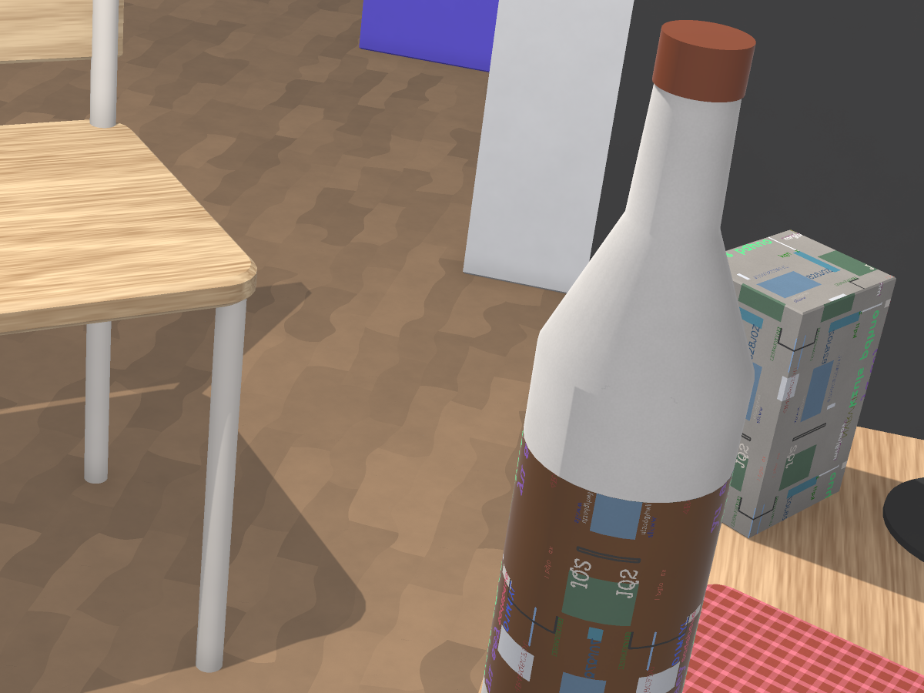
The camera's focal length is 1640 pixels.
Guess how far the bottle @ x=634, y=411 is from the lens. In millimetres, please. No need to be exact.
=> 535
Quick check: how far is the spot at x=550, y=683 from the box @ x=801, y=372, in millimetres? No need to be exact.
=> 253
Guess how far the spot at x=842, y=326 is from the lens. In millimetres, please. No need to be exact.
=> 790
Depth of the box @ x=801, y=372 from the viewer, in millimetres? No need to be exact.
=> 780
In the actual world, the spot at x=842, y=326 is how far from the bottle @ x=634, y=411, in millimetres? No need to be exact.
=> 286
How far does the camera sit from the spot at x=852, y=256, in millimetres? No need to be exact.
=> 947
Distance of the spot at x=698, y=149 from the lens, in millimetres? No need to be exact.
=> 517
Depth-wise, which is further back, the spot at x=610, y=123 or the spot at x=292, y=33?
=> spot at x=292, y=33
